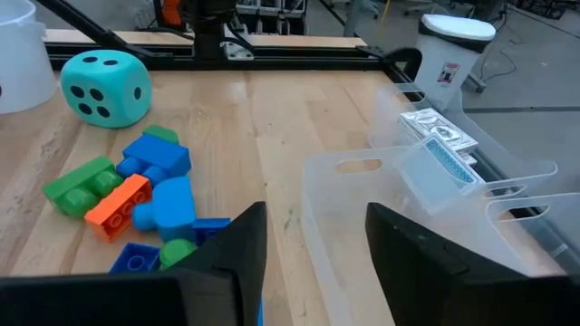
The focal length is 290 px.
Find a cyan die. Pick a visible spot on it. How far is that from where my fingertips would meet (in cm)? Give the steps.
Where the fingertips would meet: at (321, 214), depth ~ 10.9 cm
Cyan die: at (105, 81), depth ~ 36.2 cm
Ahead = object depth - fingertip depth = 36.2 - 10.9 = 25.3 cm
Right of the fingertips ~ -24.5 cm
Down from the fingertips ~ -12.3 cm
Total distance = sqrt(ahead**2 + right**2 + down**2) = sqrt(25.3**2 + (-24.5)**2 + (-12.3)**2) = 37.3 cm
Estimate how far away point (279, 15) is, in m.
1.97
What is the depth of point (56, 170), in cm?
34.2
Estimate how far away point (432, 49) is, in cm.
190.4
